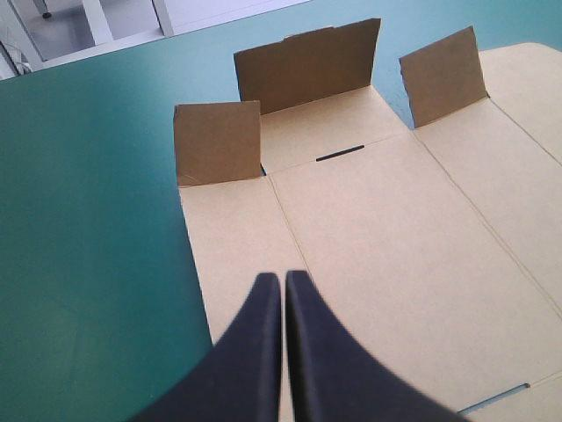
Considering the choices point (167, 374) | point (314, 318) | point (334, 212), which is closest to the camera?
point (314, 318)

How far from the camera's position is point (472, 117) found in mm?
522

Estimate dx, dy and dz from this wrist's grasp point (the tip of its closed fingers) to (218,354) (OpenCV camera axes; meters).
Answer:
(-0.012, -0.002, -0.042)

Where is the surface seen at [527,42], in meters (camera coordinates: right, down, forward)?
(0.346, -0.204, 0.609)

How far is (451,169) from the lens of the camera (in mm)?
472

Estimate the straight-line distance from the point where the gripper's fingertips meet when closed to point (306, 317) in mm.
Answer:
31

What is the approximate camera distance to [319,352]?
77 mm

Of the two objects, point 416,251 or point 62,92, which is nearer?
point 416,251

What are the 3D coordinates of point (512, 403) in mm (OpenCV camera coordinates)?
(173, 157, 322)

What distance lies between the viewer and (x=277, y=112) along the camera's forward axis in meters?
0.556

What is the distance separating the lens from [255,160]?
0.484m

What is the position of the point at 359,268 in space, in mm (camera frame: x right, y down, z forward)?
(76, 74, 403)

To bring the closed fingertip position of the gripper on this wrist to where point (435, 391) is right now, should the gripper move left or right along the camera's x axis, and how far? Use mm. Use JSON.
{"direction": "right", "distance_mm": 118}

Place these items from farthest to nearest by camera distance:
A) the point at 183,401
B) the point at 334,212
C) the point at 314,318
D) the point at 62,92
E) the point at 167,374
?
the point at 62,92, the point at 334,212, the point at 167,374, the point at 314,318, the point at 183,401

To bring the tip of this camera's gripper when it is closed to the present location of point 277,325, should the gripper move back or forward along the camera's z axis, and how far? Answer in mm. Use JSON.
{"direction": "back", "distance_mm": 28}

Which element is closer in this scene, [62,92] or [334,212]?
[334,212]

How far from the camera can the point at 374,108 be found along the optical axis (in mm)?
546

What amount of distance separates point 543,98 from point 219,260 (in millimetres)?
436

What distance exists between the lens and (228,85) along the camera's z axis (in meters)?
0.600

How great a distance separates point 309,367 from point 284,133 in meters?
0.468

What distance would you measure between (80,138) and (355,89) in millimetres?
358

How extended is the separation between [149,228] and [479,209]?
13.16 inches

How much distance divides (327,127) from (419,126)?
10.9cm

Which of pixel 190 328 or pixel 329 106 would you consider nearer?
pixel 190 328

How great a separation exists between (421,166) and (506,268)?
0.137 meters

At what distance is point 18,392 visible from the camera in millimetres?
356

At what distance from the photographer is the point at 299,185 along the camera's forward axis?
473mm
